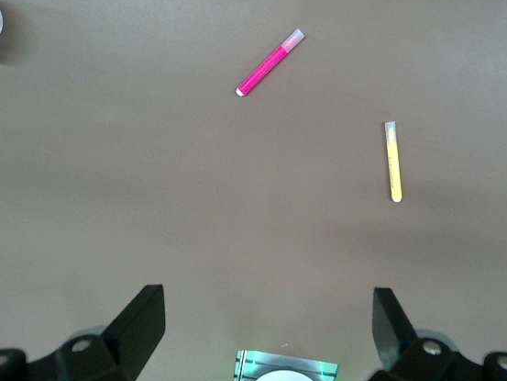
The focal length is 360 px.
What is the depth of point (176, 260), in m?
0.627
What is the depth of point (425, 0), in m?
0.522
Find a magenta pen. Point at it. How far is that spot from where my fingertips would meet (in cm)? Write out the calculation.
Where the fingertips would meet: at (272, 295), depth ≈ 16.4 cm
Magenta pen: at (294, 39), depth ≈ 53.3 cm
Forward = object depth - fingertip depth = 53.3 - 16.4 = 36.9 cm
Right of the fingertips ≈ 0.9 cm
Down from the fingertips ≈ -24.9 cm
Distance = sqrt(forward^2 + right^2 + down^2) = sqrt(36.9^2 + 0.9^2 + (-24.9)^2) = 44.5 cm
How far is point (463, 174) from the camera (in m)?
0.581
